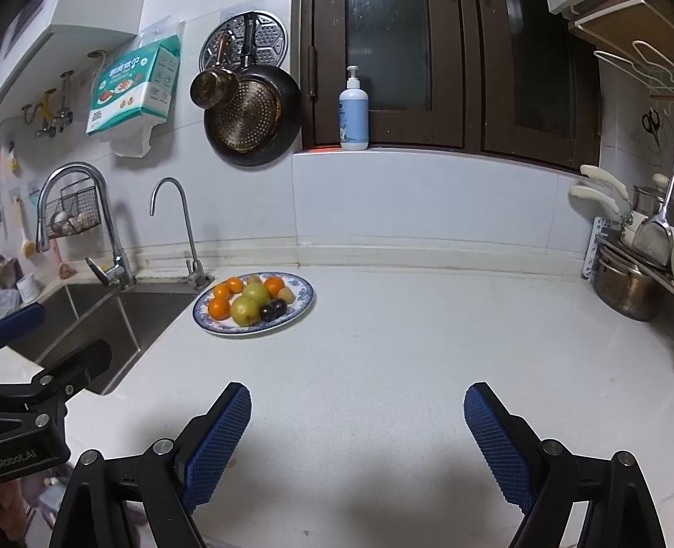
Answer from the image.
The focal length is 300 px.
Question: Estimate the camera's range to the spot at pixel (249, 474).
Answer: About 0.222 metres

Question: How far does the camera sit from the spot at pixel (256, 527)?
Answer: About 0.172 metres

Question: How far away from the viewer does the spot at pixel (352, 367) sit?
Answer: About 0.359 metres

Question: How much is the distance from the spot at pixel (404, 354) to the spot at pixel (256, 527)?
Answer: About 0.278 metres

Question: Please report the distance between the lens and the spot at pixel (508, 390).
Answer: About 0.295 metres

Question: Distance of the spot at pixel (404, 354) from the lens?
Answer: About 0.375 metres

Question: Distance of the spot at pixel (314, 189) from the lens?
Answer: About 0.609 metres

